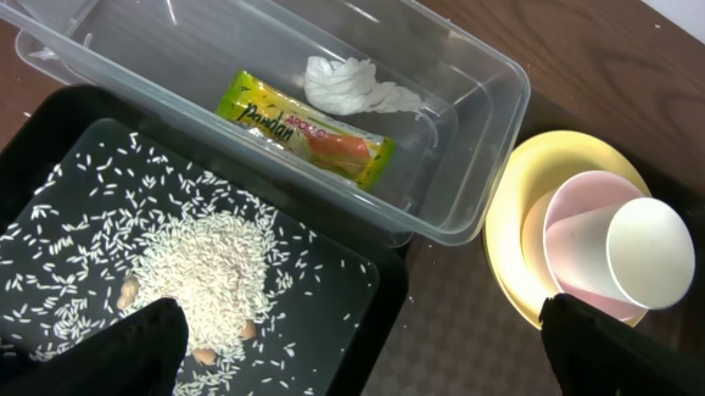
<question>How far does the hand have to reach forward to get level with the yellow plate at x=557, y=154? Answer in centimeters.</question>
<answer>Looks like 26.8 centimeters.</answer>
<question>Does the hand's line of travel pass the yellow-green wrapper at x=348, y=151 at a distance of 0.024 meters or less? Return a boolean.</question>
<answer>False</answer>
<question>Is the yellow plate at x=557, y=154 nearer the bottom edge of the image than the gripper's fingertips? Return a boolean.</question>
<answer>False.</answer>
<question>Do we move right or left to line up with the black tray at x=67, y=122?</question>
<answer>Left, I think.</answer>
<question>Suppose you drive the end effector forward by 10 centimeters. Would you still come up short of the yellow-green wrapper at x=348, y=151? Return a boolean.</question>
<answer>True</answer>
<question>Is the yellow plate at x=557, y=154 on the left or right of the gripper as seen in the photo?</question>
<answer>Right, as far as I can tell.</answer>
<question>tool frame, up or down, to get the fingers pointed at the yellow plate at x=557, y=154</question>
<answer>It's down in the gripper's frame.</answer>
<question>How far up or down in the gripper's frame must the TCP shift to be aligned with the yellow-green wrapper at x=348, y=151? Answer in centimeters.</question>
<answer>Shift 4.6 centimeters down.</answer>
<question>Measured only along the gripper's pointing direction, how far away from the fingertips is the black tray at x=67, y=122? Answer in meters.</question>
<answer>Close to 0.191 meters.</answer>
